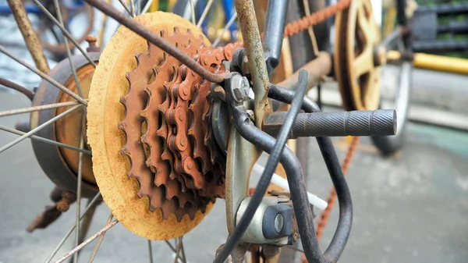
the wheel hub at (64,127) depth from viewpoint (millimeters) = 485
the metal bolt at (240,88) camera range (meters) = 0.43
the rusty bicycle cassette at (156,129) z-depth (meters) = 0.44
